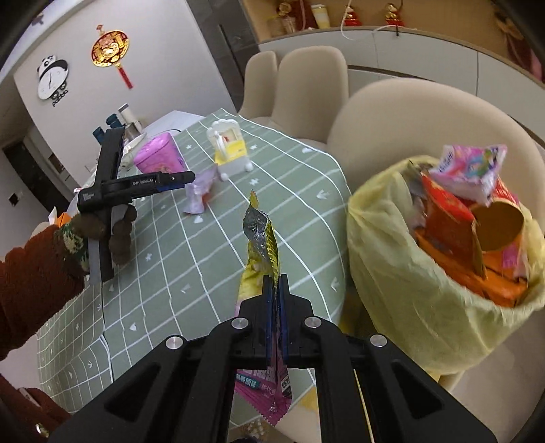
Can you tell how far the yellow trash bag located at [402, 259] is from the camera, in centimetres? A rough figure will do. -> Approximately 12 cm.
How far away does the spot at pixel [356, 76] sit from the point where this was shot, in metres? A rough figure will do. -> Approximately 0.70 m.
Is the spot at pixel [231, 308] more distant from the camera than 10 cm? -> Yes.
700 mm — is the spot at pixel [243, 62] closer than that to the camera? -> No.
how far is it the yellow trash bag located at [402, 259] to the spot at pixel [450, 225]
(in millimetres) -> Approximately 44 mm.
